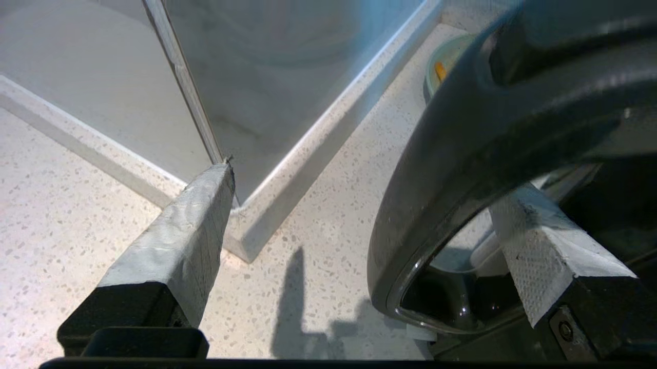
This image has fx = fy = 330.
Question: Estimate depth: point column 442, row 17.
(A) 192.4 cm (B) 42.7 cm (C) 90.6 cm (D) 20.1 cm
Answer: B

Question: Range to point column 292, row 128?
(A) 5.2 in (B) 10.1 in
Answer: B

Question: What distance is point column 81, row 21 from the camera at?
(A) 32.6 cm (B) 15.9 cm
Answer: B

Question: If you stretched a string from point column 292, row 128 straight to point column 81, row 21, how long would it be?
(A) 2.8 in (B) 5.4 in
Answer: B

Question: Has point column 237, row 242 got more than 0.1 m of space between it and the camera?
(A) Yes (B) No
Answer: A

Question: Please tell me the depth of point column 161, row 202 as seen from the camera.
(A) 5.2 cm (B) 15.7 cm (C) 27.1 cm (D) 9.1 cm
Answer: C

